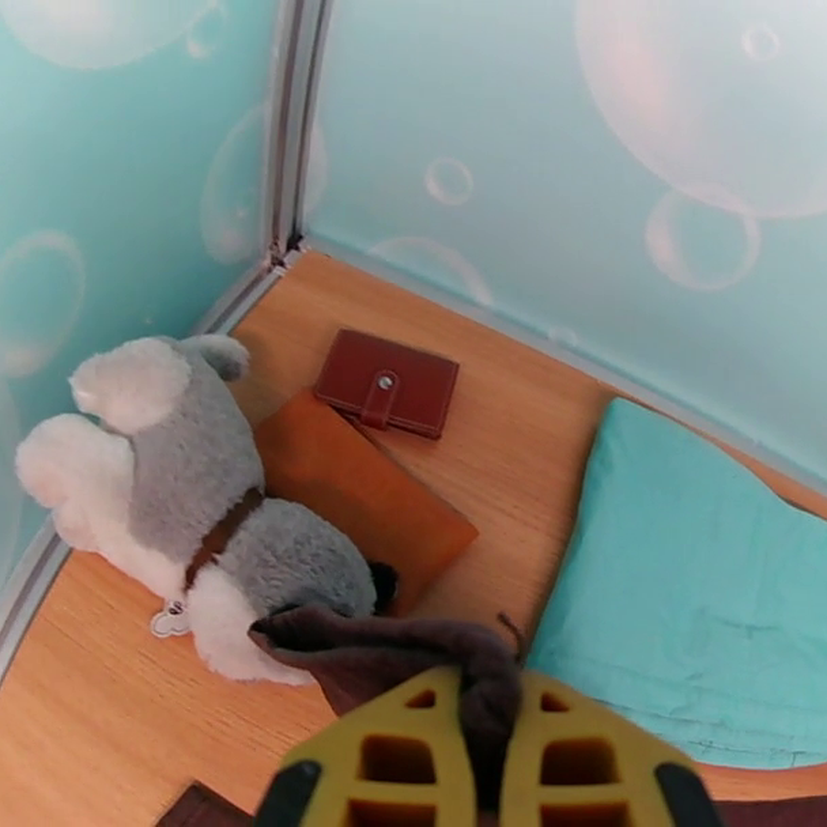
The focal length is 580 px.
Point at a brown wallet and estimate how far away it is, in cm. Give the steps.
Pixel: (382, 382)
Opposite edges: (323, 366), (448, 404)
Apparent size = √((448 − 323)² + (404 − 366)²) = 131 px
Actual size ≈ 10.4 cm
Depth = focal length × actual size ÷ apparent size = 580 × 10.4 ÷ 131 = 46.0 cm
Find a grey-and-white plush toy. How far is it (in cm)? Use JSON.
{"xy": [144, 486], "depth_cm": 25.1}
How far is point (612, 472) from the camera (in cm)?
44.2
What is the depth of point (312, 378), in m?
0.450
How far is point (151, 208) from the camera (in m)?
0.356
